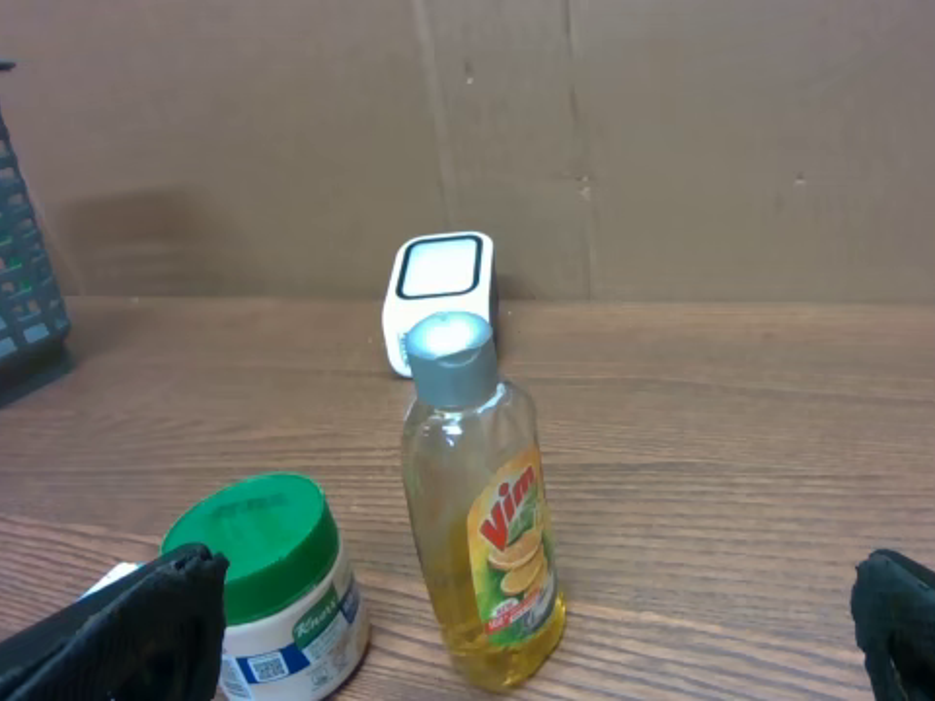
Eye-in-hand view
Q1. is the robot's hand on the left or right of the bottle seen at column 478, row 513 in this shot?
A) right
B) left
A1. A)

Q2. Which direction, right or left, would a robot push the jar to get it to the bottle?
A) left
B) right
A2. B)

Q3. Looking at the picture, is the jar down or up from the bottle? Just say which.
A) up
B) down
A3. B)

